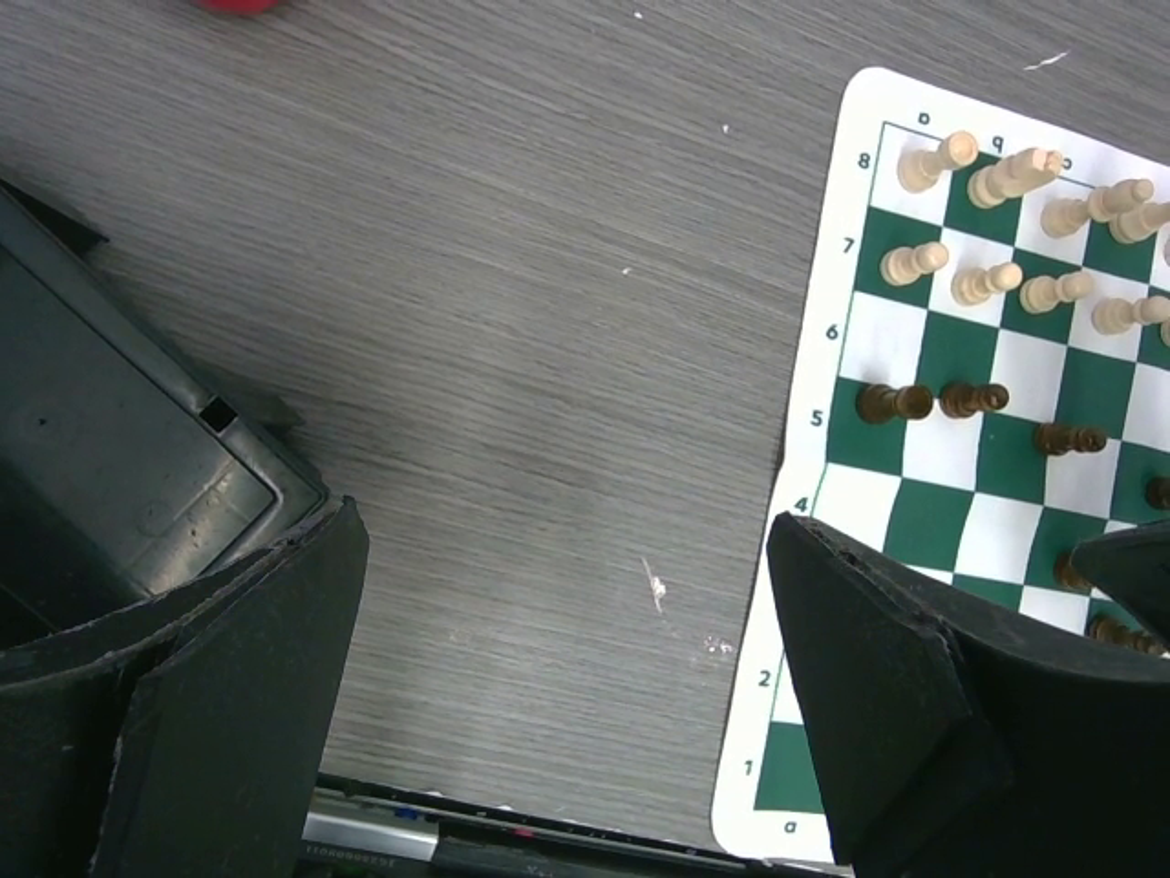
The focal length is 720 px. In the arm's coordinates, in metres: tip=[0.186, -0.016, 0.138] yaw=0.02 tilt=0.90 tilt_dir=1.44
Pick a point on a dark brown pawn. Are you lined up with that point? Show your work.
Dark brown pawn: pixel (883, 403)
Where the gripper would land if it went straight down: (511, 492)
Error right in the image ≈ 0.148 m
Error up in the image ≈ 0.035 m
Image right, in the arm's axes = (cos(yaw), sin(yaw)) = (cos(0.02), sin(0.02)) = (1.000, 0.020)
Image up, in the arm's axes = (-sin(yaw), cos(yaw)) = (-0.020, 1.000)
Move = error right × image right + error up × image up = 0.148 × (1.000, 0.020) + 0.035 × (-0.020, 1.000) = (0.147, 0.038) m
Target = tip + move = (0.186, -0.016) + (0.147, 0.038) = (0.333, 0.022) m
Distance to move = √(0.147² + 0.038²) = 0.152 m
Lined up (within 0.02 m)? 0.152 ≥ 0.02, so no
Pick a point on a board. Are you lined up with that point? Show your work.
Board: pixel (957, 498)
Where the gripper would land if it went straight down: (511, 492)
Error right in the image ≈ 0.193 m
Error up in the image ≈ -0.005 m
Image right, in the arm's axes = (cos(yaw), sin(yaw)) = (cos(0.02), sin(0.02)) = (1.000, 0.020)
Image up, in the arm's axes = (-sin(yaw), cos(yaw)) = (-0.020, 1.000)
Move = error right × image right + error up × image up = 0.193 × (1.000, 0.020) + (-0.005) × (-0.020, 1.000) = (0.193, -0.001) m
Target = tip + move = (0.186, -0.016) + (0.193, -0.001) = (0.379, -0.017) m
Distance to move = √(0.193² + (-0.001)²) = 0.193 m
Lined up (within 0.02 m)? 0.193 ≥ 0.02, so no
